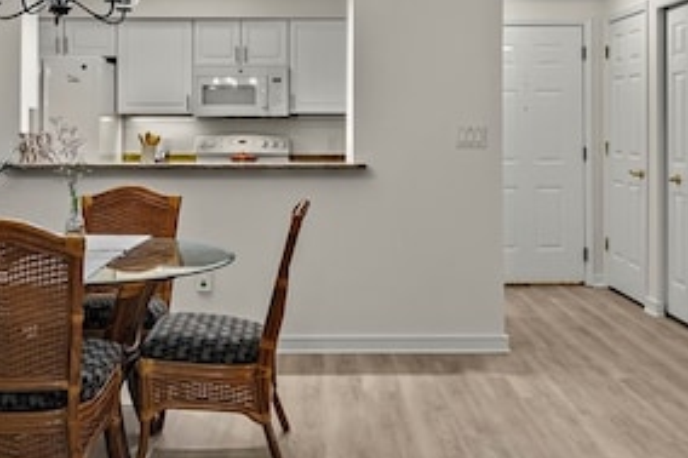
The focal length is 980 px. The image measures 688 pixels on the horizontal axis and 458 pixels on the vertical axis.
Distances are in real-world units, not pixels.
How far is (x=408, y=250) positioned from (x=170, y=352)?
217 centimetres

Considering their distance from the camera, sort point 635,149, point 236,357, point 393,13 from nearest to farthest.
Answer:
point 236,357 < point 393,13 < point 635,149

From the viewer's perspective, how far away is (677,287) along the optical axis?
20.8 feet

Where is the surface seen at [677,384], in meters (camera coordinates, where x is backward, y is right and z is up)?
(-4.88, 1.62, -0.75)

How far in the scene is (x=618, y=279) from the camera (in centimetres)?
743

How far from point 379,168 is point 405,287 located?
68 cm

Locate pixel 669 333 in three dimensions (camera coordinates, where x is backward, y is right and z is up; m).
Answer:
(-6.05, 1.98, -0.62)

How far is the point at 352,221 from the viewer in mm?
5453

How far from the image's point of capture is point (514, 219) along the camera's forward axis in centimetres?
778

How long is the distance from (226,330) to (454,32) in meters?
2.46

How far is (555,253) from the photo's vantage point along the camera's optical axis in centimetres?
782

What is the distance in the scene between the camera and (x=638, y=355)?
18.0 ft

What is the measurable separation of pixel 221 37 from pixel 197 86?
0.41 m

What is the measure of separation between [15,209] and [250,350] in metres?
2.42

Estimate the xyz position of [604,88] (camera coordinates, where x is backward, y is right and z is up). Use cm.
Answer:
(-763, 205, 111)

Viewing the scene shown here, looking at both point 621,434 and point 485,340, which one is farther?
point 485,340

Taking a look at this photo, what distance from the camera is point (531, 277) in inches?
308

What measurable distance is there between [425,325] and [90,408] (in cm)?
271

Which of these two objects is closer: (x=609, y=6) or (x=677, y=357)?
(x=677, y=357)

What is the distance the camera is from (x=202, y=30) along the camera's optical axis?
722 cm

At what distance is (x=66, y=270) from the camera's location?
287 cm

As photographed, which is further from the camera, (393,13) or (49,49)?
(49,49)

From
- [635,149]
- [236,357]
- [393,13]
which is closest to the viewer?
[236,357]
